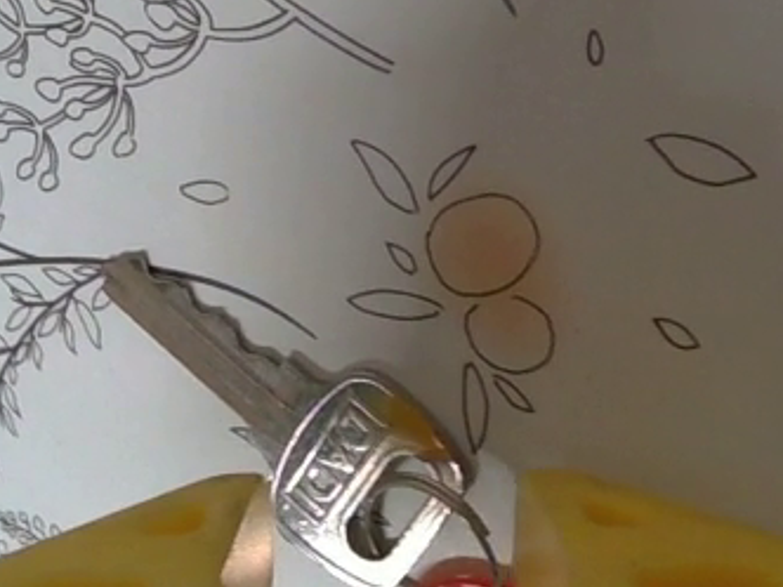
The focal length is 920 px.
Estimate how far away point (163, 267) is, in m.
0.117
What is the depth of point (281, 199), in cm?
10.9
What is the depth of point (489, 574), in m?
0.103
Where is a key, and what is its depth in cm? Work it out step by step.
Position in the image: (331, 434)
Opposite edges: (112, 300), (437, 529)
Size in pixels = sqrt((437 - 112)^2 + (529 - 300)^2) = 398 px
Real size: about 5.1 cm
Depth = focal length * real size / size in pixels = 920 * 5.1 / 398 = 11.8 cm
